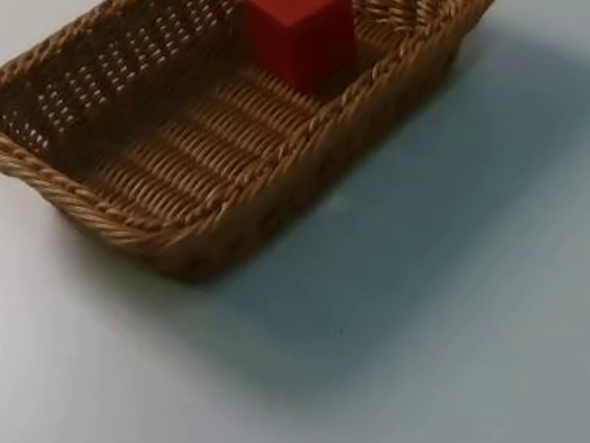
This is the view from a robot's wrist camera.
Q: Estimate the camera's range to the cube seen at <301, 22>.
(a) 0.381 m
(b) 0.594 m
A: b
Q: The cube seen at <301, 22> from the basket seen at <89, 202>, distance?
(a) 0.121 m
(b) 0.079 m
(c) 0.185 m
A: c
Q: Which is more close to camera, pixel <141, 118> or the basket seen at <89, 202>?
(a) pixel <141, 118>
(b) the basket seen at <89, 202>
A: b
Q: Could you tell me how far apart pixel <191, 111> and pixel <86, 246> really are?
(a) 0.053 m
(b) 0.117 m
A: b
